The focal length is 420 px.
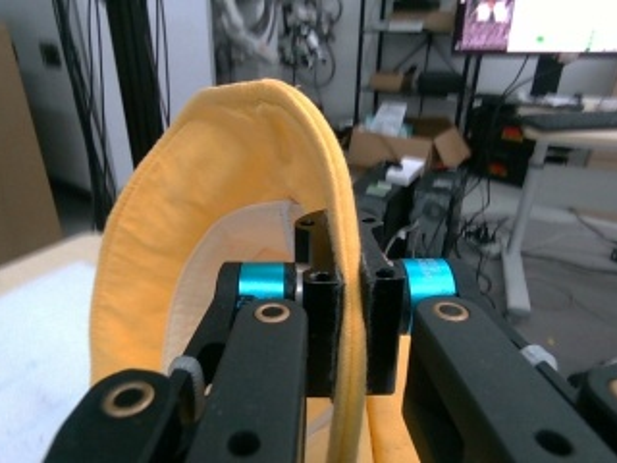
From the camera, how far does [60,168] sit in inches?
81.38

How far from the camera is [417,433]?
0.249 feet

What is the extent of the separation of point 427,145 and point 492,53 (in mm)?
924

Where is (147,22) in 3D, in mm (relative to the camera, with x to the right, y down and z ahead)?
(-437, -567, 1111)

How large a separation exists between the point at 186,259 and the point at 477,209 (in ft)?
7.23

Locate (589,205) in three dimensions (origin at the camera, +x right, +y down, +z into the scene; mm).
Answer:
(1006, -94, 1539)

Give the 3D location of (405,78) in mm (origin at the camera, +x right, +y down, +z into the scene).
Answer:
(649, -1029, 2832)

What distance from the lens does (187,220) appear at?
0.20m

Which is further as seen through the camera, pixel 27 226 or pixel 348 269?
pixel 27 226

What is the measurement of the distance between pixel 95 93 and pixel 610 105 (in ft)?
4.97

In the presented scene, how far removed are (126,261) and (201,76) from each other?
7.303 ft

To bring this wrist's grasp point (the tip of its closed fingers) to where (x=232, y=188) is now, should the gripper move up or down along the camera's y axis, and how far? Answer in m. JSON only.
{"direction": "up", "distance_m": 0.026}

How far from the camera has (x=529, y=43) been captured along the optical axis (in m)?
1.33

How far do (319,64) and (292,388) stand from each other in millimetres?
3066

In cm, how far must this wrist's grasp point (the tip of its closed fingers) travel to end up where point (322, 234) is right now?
1.0

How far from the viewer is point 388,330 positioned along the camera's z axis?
0.09 meters

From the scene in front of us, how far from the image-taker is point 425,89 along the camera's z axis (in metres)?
2.72

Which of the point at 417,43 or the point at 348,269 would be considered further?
the point at 417,43

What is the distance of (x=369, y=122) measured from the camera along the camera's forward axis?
2556 millimetres

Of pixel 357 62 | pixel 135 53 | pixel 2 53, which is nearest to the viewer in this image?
pixel 135 53

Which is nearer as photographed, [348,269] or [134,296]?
[348,269]

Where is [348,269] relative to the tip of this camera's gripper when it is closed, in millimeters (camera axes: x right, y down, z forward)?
(4, 2, -23)

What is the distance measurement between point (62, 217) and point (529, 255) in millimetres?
2171

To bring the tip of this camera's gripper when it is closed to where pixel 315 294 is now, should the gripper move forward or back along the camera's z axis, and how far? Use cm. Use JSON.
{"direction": "back", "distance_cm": 2.8}

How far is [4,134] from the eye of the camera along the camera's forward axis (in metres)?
1.51

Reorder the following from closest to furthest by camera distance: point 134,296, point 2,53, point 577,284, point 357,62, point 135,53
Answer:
point 134,296 < point 135,53 < point 2,53 < point 577,284 < point 357,62

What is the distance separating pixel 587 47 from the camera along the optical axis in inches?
49.96
